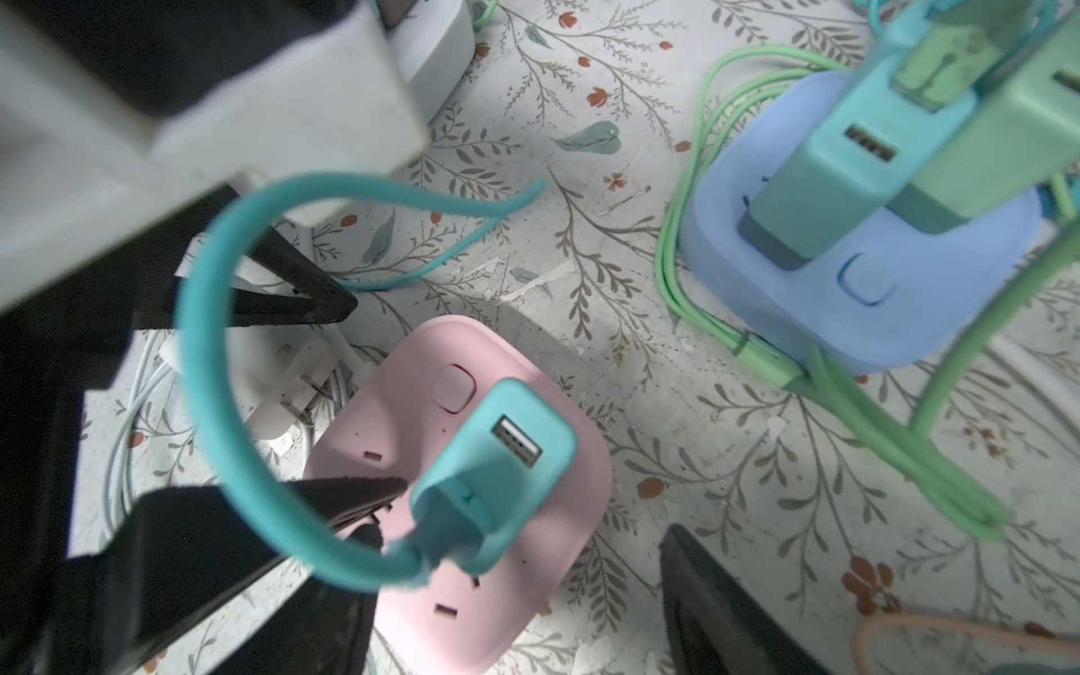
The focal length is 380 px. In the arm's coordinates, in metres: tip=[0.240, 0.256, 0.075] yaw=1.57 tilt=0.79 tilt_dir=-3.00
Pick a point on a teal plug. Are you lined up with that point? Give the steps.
Teal plug: at (502, 462)
Going straight down, the gripper lands at: (517, 544)
Gap right in the picture ≈ -0.002 m
Gap up in the picture ≈ 0.018 m
Picture right, in the arm's axes = (cos(yaw), sin(yaw)) = (cos(1.57), sin(1.57)) = (0.001, 1.000)
Picture up, in the arm's axes = (-sin(yaw), cos(yaw)) = (-1.000, 0.001)
Move = gap right × picture right + gap up × picture up = -0.002 × (0.001, 1.000) + 0.018 × (-1.000, 0.001) = (-0.018, -0.002) m
Goal = tip + move = (0.240, 0.256) + (-0.018, -0.002) = (0.222, 0.254) m
Length of the move = √((-0.018)² + (-0.002)²) = 0.018 m
Lined up (within 0.02 m)? 0.018 < 0.02, so yes
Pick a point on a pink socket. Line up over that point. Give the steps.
Pink socket: at (502, 583)
Going straight down, the gripper lands at: (517, 544)
Gap right in the picture ≈ -0.010 m
Gap up in the picture ≈ -0.018 m
Picture right, in the arm's axes = (cos(yaw), sin(yaw)) = (cos(1.57), sin(1.57)) = (0.001, 1.000)
Picture up, in the arm's axes = (-sin(yaw), cos(yaw)) = (-1.000, 0.001)
Move = gap right × picture right + gap up × picture up = -0.010 × (0.001, 1.000) + (-0.018) × (-1.000, 0.001) = (0.018, -0.010) m
Goal = tip + move = (0.240, 0.256) + (0.018, -0.010) = (0.258, 0.246) m
Length of the move = √(0.018² + (-0.010)²) = 0.021 m
Lined up already (within 0.02 m)? 0.021 ≥ 0.02, so no
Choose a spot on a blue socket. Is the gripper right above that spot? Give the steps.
Blue socket: at (876, 293)
Going straight down, the gripper lands at: (517, 544)
Gap right in the picture ≈ 0.121 m
Gap up in the picture ≈ 0.069 m
Picture right, in the arm's axes = (cos(yaw), sin(yaw)) = (cos(1.57), sin(1.57)) = (0.001, 1.000)
Picture up, in the arm's axes = (-sin(yaw), cos(yaw)) = (-1.000, 0.001)
Move = gap right × picture right + gap up × picture up = 0.121 × (0.001, 1.000) + 0.069 × (-1.000, 0.001) = (-0.069, 0.121) m
Goal = tip + move = (0.240, 0.256) + (-0.069, 0.121) = (0.171, 0.377) m
Length of the move = √((-0.069)² + 0.121²) = 0.139 m
Lined up (within 0.02 m)? 0.139 ≥ 0.02, so no
